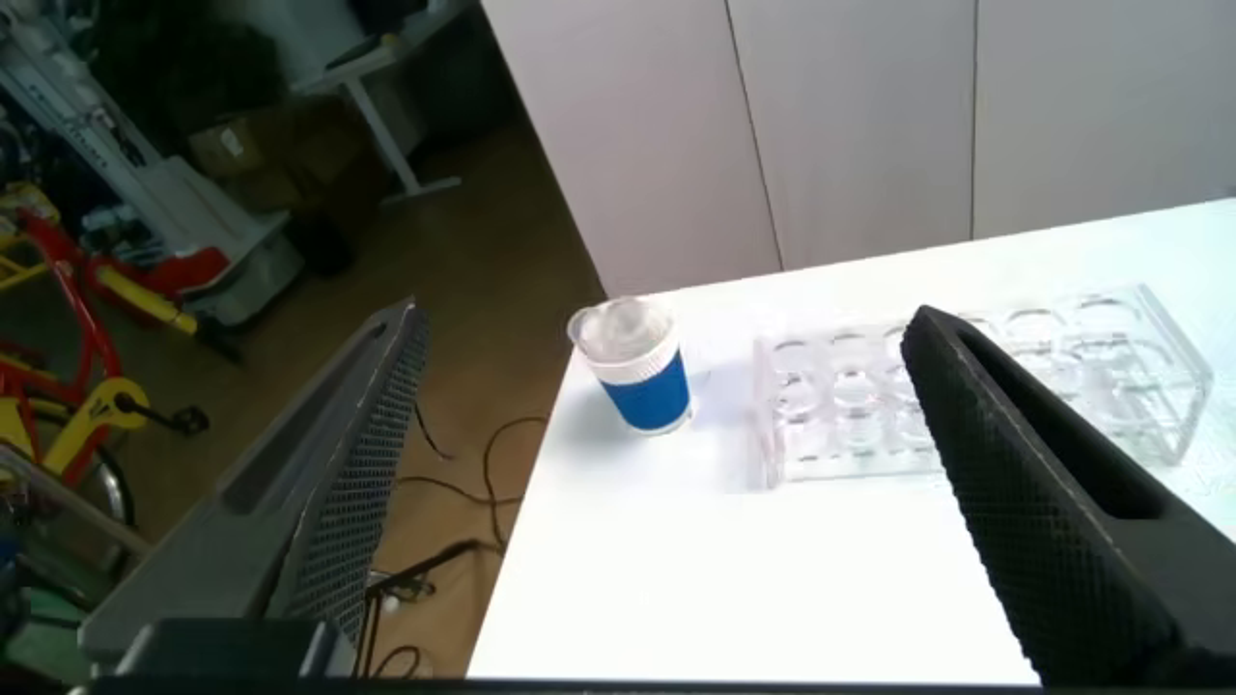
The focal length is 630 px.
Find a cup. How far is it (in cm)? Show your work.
Position in the image: (624, 336)
Edges: (605, 303), (681, 422)
Size in the image = √((681 − 605)² + (422 − 303)²) = 141 px
Physical size ≈ 11.5 cm
Depth = focal length × physical size ÷ size in the image = 630 × 11.5 ÷ 141 = 51.4 cm
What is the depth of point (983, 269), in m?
0.522
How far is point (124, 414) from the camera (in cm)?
208.5
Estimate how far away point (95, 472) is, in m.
2.155
